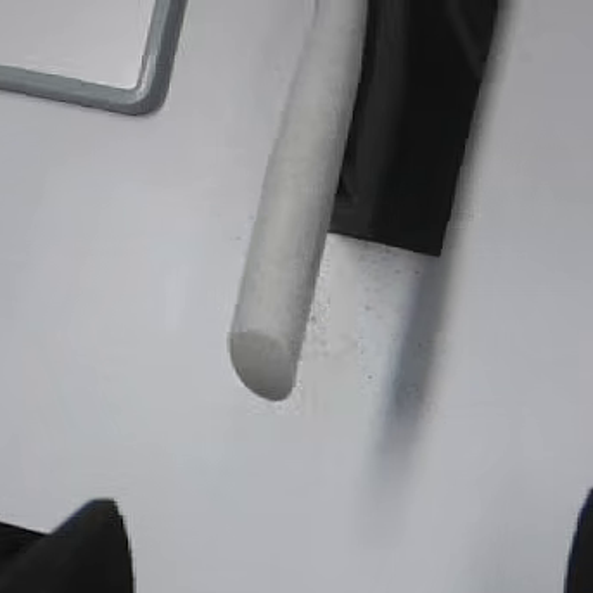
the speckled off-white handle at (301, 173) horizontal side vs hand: left
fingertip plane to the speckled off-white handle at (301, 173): 13 cm
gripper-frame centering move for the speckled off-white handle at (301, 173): left: 1 cm / up: 3 cm
